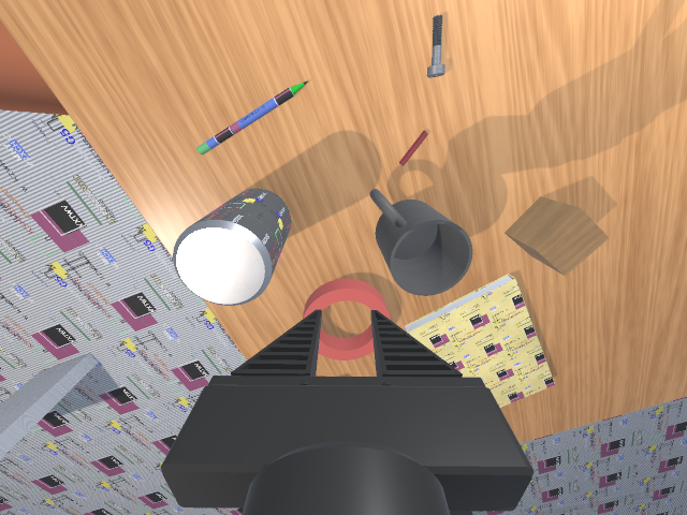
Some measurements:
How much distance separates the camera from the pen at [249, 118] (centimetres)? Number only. 24.8
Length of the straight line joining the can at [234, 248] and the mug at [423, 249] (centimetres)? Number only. 21.5
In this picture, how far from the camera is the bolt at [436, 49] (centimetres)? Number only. 23.2
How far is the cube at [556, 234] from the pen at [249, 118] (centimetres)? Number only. 31.3
